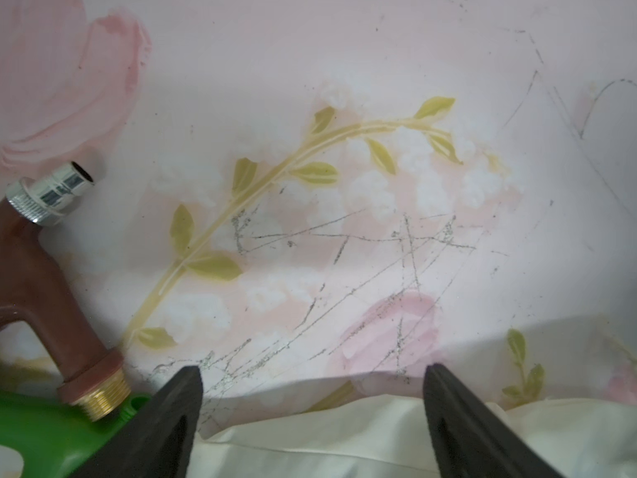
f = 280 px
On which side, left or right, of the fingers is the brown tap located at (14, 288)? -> left
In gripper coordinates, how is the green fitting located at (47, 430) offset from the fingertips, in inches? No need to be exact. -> left: 5 in, down: 2 in, forward: 1 in
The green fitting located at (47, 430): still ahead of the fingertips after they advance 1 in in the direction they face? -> no
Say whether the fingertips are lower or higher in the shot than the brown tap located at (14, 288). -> lower
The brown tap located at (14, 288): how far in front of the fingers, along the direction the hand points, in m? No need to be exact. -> roughly 0.04 m
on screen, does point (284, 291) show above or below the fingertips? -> above
